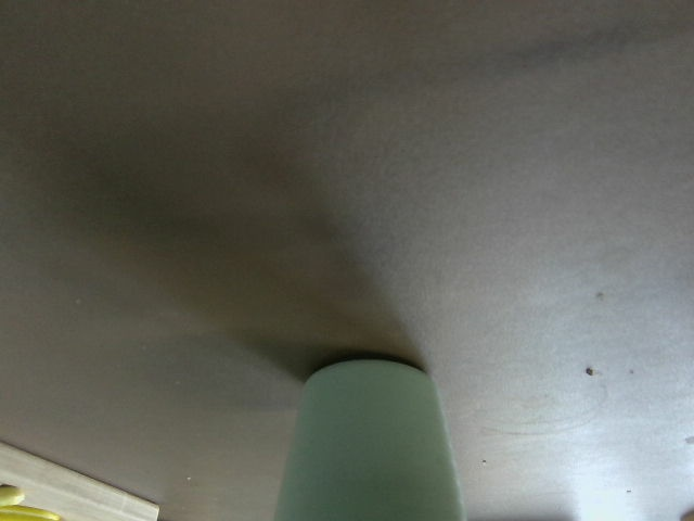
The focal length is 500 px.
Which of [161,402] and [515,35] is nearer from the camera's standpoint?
[515,35]

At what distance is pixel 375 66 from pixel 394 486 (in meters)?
0.13

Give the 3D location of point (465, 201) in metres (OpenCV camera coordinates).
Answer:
(0.029, -0.014, 0.126)

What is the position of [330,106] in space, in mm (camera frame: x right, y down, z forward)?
(-4, -32, 106)

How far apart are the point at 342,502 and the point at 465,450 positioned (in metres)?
0.15

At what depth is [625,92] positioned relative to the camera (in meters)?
0.10

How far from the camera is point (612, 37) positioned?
9.1 centimetres

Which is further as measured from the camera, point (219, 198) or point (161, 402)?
point (161, 402)

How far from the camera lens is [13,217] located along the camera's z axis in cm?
13.8

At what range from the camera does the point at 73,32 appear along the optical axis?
0.09m

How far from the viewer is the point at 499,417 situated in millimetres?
242

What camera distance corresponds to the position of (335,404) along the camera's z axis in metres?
0.18

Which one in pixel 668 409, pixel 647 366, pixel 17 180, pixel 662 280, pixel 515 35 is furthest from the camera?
pixel 668 409

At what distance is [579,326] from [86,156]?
158 mm

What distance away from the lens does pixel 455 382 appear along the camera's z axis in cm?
21.3

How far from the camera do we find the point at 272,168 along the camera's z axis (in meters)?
0.12

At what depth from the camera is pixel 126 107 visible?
108mm

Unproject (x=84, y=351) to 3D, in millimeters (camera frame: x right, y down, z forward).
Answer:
(-106, 37, 201)

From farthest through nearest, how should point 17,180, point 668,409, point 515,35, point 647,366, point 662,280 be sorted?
point 668,409, point 647,366, point 662,280, point 17,180, point 515,35

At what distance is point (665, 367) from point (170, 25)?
0.671ft

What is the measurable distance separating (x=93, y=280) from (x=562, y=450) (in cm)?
25.3

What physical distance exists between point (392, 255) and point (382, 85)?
0.06m
